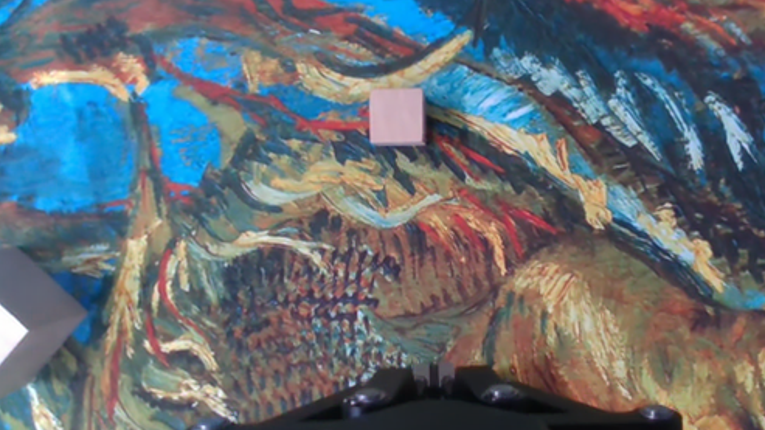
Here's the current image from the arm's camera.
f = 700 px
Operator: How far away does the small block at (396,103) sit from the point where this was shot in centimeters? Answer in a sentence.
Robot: The small block at (396,103) is at a depth of 38.3 cm.
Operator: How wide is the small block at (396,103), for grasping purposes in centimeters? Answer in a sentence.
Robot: The estimated width of the small block at (396,103) is 3.0 cm.
